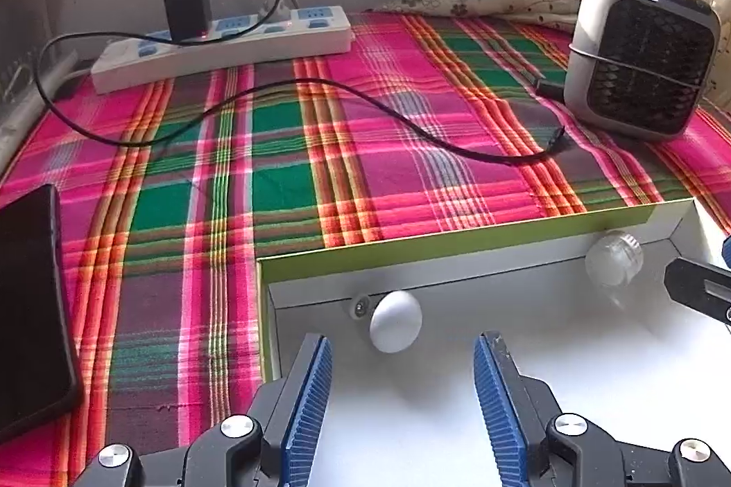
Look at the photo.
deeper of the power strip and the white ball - The power strip
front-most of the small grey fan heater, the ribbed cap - The ribbed cap
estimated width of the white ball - 21 millimeters
